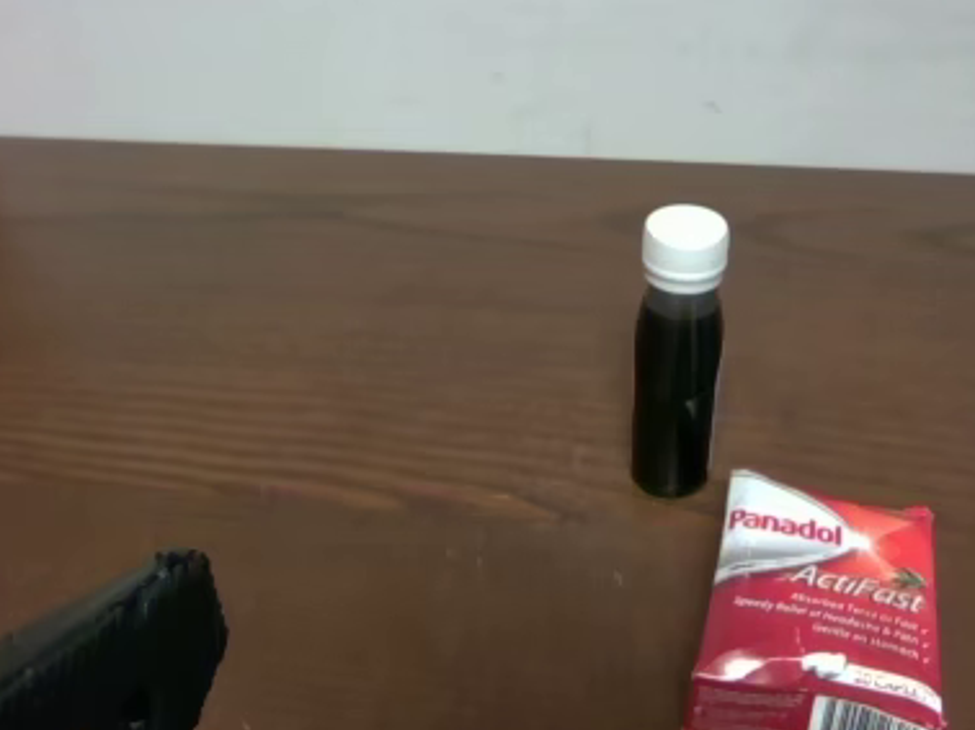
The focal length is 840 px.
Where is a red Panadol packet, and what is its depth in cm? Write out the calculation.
Position in the image: (816, 671)
Edges: (709, 602), (937, 646)
Apparent size = √((937 − 709)² + (646 − 602)²) = 232 px
Actual size ≈ 6.6 cm
Depth = focal length × actual size / apparent size = 840 × 6.6 / 232 = 23.9 cm
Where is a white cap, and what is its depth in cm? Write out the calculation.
Position in the image: (684, 233)
Edges: (686, 205), (686, 292)
Apparent size = 292 − 205 = 87 px
Actual size ≈ 3.1 cm
Depth = focal length × actual size / apparent size = 840 × 3.1 / 87 = 29.9 cm
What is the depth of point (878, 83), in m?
0.58
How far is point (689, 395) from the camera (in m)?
0.31
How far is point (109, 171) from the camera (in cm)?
60.8
